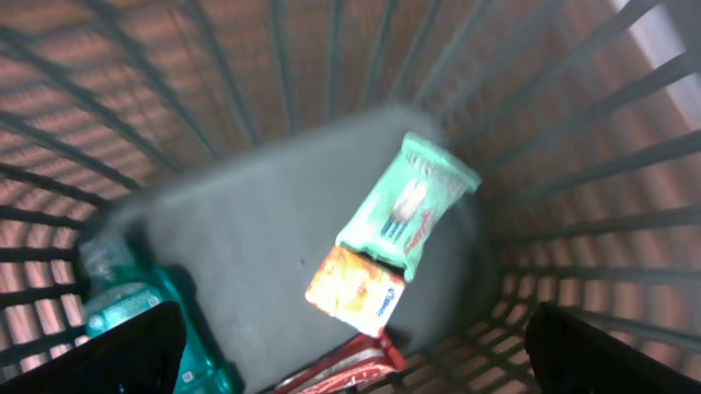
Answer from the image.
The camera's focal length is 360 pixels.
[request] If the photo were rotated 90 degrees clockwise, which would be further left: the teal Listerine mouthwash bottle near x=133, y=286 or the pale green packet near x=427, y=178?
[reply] The teal Listerine mouthwash bottle
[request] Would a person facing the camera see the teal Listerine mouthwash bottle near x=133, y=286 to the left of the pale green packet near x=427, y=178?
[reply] No
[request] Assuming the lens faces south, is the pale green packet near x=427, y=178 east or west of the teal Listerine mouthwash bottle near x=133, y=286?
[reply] West
